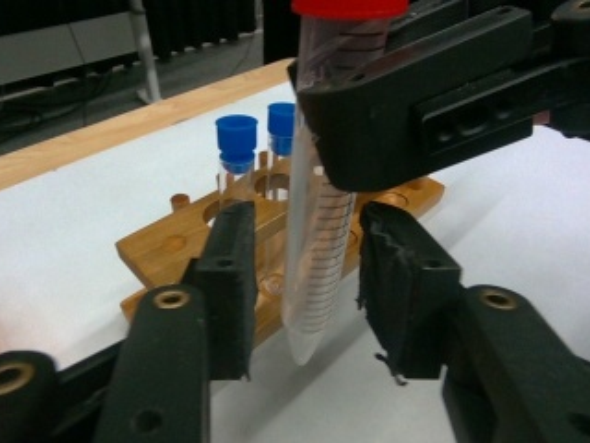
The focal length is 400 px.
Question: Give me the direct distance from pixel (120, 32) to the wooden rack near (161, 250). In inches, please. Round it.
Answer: Around 68 inches.

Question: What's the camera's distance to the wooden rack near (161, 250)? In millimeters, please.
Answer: The camera is 157 millimeters from the wooden rack near (161, 250).

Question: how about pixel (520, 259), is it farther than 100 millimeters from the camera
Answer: Yes.

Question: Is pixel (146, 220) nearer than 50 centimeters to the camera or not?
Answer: Yes.

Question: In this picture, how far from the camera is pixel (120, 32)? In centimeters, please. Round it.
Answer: Pixel (120, 32) sits about 157 centimeters away.

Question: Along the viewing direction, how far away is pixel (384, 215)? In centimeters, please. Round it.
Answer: It's about 9 centimeters away.

